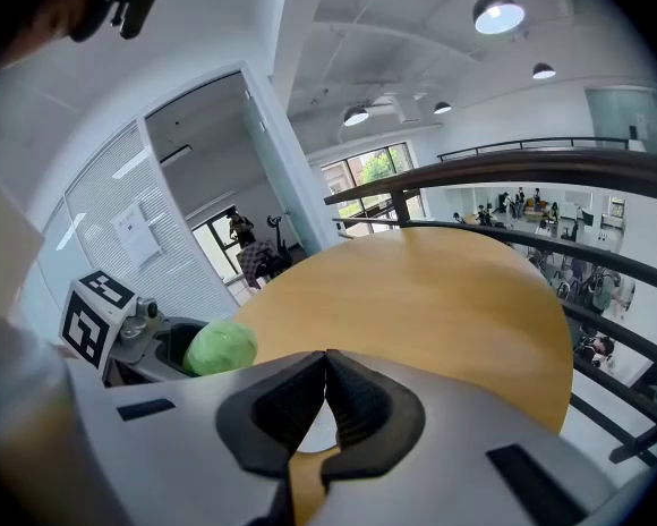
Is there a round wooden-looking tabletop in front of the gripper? Yes, there is.
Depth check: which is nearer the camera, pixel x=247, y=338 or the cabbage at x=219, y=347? The cabbage at x=219, y=347
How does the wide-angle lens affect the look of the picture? It bends straight lines into curves and leaves the corners dark.
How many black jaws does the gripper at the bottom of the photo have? Two jaws.
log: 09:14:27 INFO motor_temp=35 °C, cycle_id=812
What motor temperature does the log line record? 35 °C
